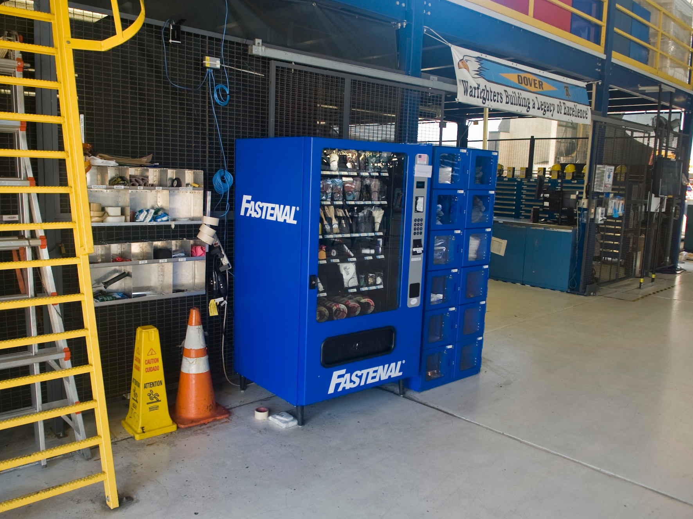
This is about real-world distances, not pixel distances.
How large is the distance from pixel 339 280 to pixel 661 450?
2.54 m

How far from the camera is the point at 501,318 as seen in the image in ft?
23.6

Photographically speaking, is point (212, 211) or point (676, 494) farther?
point (212, 211)

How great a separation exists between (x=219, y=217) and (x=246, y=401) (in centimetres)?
148

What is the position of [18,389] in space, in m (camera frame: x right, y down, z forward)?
(-2.23, 0.88, 3.65)

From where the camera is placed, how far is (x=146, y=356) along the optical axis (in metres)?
3.60

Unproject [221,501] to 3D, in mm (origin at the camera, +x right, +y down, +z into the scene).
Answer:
(-684, 1320, 2969)

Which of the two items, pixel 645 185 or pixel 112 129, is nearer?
pixel 112 129

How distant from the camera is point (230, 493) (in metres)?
3.05

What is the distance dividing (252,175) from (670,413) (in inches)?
150

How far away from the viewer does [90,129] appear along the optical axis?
3.66 m

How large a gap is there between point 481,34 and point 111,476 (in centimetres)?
585

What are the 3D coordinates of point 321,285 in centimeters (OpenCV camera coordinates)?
(-19, 20, 415)

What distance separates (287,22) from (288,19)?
24mm

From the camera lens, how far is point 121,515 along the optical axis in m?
2.78

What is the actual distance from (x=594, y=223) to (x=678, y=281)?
3.16 meters

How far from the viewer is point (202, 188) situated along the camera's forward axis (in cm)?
420

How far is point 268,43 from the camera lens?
14.8 feet

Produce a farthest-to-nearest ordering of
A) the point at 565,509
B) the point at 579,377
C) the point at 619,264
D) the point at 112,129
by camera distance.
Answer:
the point at 619,264, the point at 579,377, the point at 112,129, the point at 565,509

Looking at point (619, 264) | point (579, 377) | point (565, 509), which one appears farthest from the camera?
point (619, 264)

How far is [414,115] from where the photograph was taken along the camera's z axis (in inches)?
217

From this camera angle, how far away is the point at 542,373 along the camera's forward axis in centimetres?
526

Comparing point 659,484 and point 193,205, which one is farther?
point 193,205
